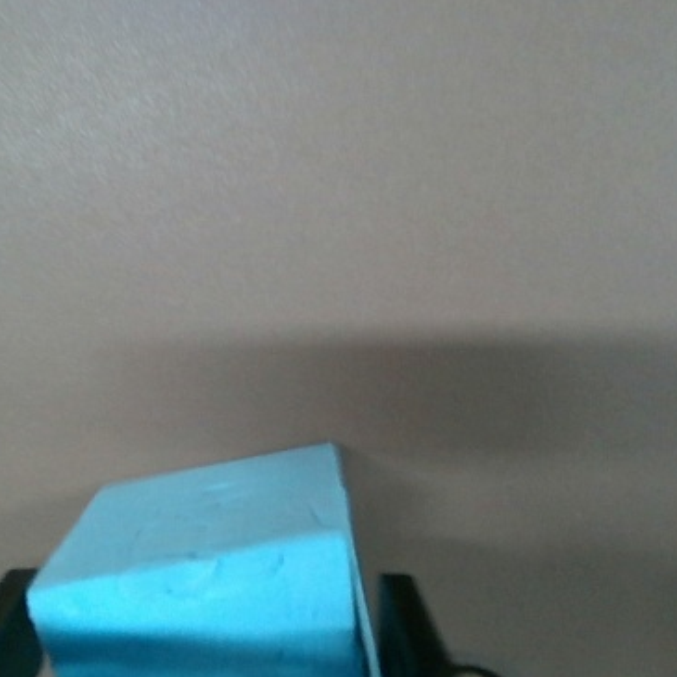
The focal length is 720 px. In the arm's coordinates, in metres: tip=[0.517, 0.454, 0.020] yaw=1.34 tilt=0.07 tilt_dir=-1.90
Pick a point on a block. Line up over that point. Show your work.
Block: at (197, 605)
Spot straight below the gripper: (215, 601)
Gap right in the image ≈ 0.001 m
Gap up in the image ≈ 0.015 m
Image right, in the arm's axes = (cos(yaw), sin(yaw)) = (cos(1.34), sin(1.34)) = (0.229, 0.973)
Image up, in the arm's axes = (-sin(yaw), cos(yaw)) = (-0.973, 0.229)
Move = gap right × image right + gap up × image up = 0.001 × (0.229, 0.973) + 0.015 × (-0.973, 0.229) = (-0.014, 0.004) m
Target = tip + move = (0.517, 0.454) + (-0.014, 0.004) = (0.503, 0.458) m
Length of the move = √((-0.014)² + 0.004²) = 0.015 m
Lined up before moving (within 0.02 m)? 0.015 < 0.02, so yes
